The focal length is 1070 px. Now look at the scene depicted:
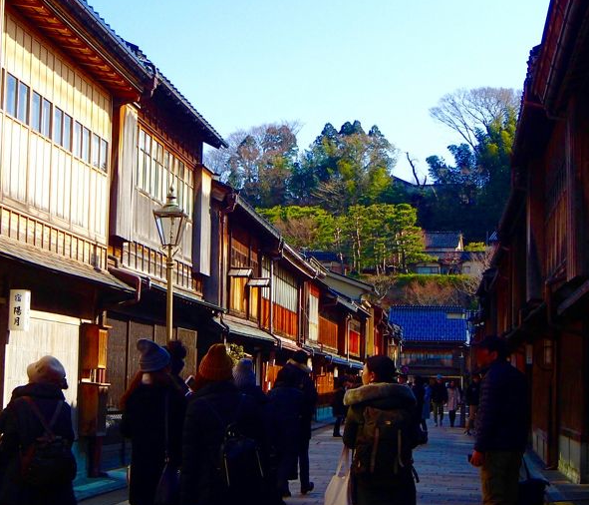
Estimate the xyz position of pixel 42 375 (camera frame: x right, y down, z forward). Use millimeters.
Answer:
(-1820, 889, 7673)

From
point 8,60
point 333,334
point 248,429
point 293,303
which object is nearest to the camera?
point 248,429

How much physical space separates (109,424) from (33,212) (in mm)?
5323

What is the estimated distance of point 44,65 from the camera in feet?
49.9

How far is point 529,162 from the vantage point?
24.6m

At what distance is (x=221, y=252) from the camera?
1048 inches

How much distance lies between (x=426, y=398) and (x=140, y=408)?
28443 millimetres

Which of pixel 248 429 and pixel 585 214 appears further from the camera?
pixel 585 214

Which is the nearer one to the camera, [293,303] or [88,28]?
[88,28]

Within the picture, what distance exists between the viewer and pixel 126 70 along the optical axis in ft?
56.6

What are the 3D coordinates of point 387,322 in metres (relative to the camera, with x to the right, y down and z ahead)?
(6.25, 4.74, 71.95)

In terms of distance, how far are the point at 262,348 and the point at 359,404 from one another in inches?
1003

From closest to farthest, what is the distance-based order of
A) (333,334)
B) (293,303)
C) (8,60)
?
(8,60) → (293,303) → (333,334)

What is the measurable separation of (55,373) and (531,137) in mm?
16484

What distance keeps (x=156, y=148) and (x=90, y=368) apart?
5.63 metres

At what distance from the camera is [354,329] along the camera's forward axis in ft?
206

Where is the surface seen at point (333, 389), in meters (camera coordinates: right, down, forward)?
(1.96, 6.92, 53.82)

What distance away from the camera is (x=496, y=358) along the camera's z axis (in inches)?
369

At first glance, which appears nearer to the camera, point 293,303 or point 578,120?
point 578,120

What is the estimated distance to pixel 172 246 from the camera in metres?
16.2

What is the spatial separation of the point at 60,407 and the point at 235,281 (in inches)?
853

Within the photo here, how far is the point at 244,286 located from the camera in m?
30.5

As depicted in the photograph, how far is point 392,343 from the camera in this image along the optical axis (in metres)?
79.2
